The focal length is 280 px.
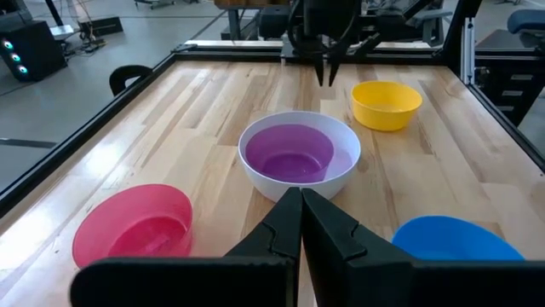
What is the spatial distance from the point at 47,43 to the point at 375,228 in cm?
416.2

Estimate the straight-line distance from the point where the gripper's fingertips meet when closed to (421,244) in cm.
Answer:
25.3

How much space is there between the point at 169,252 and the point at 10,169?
2.377m

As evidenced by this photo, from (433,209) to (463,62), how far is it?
47.5cm

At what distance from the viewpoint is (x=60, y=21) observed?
12.332 feet

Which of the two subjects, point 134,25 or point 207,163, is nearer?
point 207,163

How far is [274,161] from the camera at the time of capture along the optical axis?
1.431 feet

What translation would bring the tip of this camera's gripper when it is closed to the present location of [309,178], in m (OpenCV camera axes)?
(0.041, 0.014, 0.292)

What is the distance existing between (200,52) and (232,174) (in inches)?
21.36

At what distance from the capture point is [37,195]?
40.5 centimetres

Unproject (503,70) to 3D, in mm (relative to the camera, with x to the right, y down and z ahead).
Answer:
(574, -215, 683)

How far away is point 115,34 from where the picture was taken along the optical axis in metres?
4.389

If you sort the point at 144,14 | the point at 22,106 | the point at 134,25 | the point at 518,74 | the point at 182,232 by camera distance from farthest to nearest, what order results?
the point at 144,14 → the point at 134,25 → the point at 22,106 → the point at 518,74 → the point at 182,232

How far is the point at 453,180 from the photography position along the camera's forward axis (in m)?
0.395

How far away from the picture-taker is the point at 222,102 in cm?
60.3

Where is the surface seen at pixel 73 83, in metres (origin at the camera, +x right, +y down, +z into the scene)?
(-2.219, -0.797, 3.014)

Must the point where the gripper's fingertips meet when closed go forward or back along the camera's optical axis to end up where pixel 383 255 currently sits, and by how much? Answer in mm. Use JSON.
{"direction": "back", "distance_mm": 52}

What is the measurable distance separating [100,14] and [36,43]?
63.95 inches

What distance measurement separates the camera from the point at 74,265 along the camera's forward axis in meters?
0.315

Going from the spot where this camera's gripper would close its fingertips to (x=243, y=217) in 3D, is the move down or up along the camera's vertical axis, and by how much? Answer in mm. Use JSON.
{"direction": "down", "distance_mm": 61}

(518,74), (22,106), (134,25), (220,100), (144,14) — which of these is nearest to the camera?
(220,100)

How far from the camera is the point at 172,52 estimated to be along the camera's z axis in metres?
0.821

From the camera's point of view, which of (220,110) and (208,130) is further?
(220,110)

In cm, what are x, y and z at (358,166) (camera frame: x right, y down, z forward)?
(13.1, 1.6, 42.7)

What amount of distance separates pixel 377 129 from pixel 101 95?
3.050 metres

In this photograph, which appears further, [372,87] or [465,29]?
[465,29]

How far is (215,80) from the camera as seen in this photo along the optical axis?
69.8 cm
